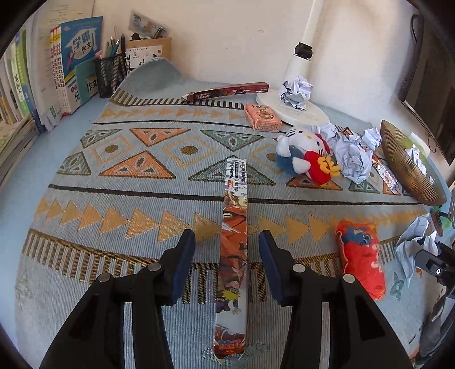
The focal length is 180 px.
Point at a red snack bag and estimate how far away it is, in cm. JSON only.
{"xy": [363, 258], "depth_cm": 10.5}
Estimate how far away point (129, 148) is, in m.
0.182
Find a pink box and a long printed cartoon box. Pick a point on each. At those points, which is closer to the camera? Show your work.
Pink box: pixel (263, 116), depth ≈ 22.7 cm
Long printed cartoon box: pixel (234, 250), depth ≈ 10.6 cm
Depths: 10.6 < 22.7
Closer: long printed cartoon box
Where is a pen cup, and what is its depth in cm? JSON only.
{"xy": [111, 74], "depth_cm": 25.3}
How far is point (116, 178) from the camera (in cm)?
15.2
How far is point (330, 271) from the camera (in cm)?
12.1
